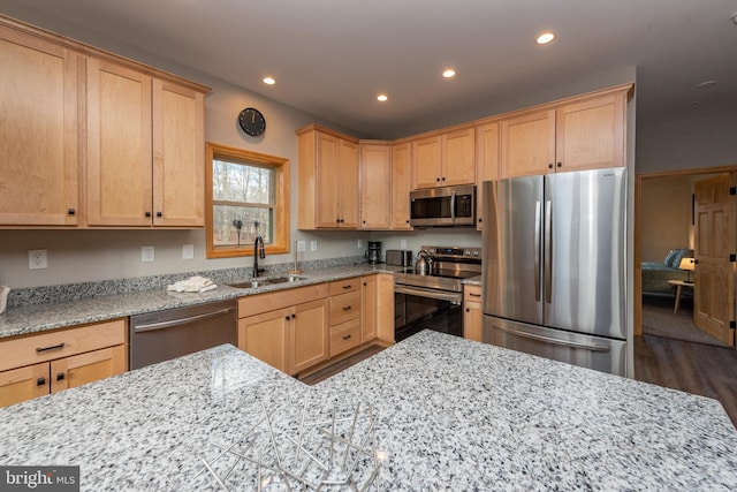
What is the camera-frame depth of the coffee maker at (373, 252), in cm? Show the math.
Edges: (373, 240), (373, 264)
True span parallel to the image plane: about 32.9 cm
Span in pixels = 264 - 240 = 24 px
Focal length: about 310 px
Depth = focal length * true span / span in pixels = 310 * 32.9 / 24 = 425.0 cm
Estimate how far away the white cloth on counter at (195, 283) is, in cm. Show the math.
Edges: (167, 285), (217, 285)
True span parallel to the image plane: about 37.0 cm
Span in pixels = 217 - 167 = 50 px
Depth = focal length * true span / span in pixels = 310 * 37.0 / 50 = 229.4 cm
